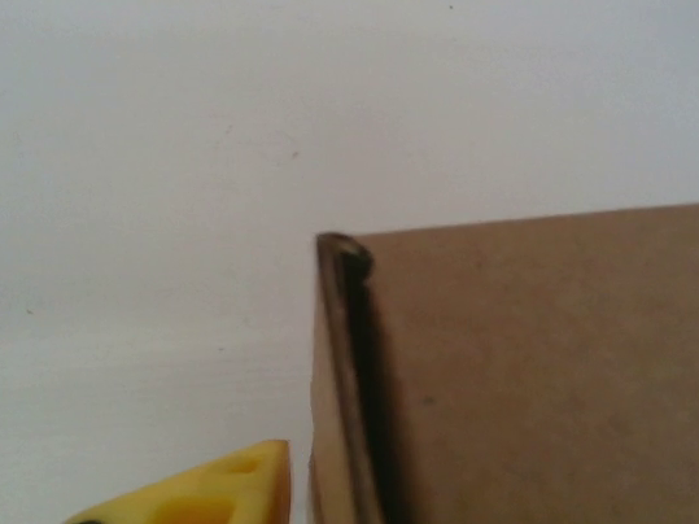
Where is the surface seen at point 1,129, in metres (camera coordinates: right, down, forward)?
(-0.171, -0.065, 0.246)

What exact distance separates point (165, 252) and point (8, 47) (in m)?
0.14

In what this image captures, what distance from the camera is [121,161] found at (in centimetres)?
25.8

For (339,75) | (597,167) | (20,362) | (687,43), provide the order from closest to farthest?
(20,362) → (339,75) → (597,167) → (687,43)

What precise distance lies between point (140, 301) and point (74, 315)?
1.16 inches

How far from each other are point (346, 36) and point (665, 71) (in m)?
0.26

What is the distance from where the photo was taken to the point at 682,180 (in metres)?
0.37

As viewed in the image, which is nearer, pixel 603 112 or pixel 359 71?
pixel 359 71

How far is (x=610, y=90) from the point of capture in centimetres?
37.5

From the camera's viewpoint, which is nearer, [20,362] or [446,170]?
[20,362]

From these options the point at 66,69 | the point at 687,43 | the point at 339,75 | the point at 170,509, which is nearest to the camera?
the point at 170,509

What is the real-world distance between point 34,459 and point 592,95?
401 mm

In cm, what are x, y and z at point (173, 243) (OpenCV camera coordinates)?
(-8.8, -0.9, 25.3)

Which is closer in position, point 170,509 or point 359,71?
point 170,509

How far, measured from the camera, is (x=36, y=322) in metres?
0.23

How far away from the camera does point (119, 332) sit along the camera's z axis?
9.20 inches

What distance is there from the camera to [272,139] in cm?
28.6

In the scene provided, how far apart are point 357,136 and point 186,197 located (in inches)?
4.16

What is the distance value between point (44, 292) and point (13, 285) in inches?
0.53

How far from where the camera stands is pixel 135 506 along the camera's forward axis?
0.07 m

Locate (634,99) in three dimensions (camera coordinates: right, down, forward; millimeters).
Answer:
(211, -120, 380)

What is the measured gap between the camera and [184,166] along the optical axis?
26.7 cm

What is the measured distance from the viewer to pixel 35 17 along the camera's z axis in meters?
0.27
